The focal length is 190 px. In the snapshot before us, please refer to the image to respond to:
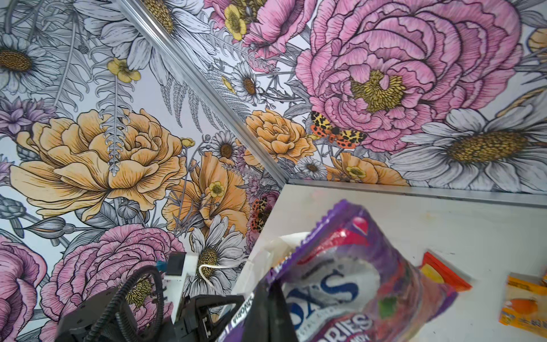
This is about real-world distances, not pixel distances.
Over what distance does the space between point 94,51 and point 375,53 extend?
0.65 meters

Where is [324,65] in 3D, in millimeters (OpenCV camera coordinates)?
(120, -229, 406)

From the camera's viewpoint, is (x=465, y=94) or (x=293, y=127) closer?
(x=465, y=94)

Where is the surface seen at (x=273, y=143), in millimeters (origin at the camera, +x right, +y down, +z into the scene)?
(20, -138, 748)

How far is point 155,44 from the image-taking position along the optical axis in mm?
559

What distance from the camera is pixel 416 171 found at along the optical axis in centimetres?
50.3

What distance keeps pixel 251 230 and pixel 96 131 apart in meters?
0.59

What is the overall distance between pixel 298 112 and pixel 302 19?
0.22m

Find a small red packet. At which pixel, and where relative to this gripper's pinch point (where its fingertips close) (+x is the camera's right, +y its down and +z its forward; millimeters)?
[441, 269], offset (359, 119, 301)

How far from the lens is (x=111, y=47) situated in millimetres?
501

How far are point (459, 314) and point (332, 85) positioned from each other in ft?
1.61

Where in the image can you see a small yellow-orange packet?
[520, 305]

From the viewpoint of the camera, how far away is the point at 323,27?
0.35 meters

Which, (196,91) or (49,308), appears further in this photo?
(196,91)

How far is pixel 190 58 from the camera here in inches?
23.48

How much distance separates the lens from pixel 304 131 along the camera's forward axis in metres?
0.60

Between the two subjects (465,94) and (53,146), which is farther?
(53,146)

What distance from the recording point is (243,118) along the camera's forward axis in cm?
71.2

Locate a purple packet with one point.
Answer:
(355, 281)

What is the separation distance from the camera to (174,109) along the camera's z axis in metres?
0.61
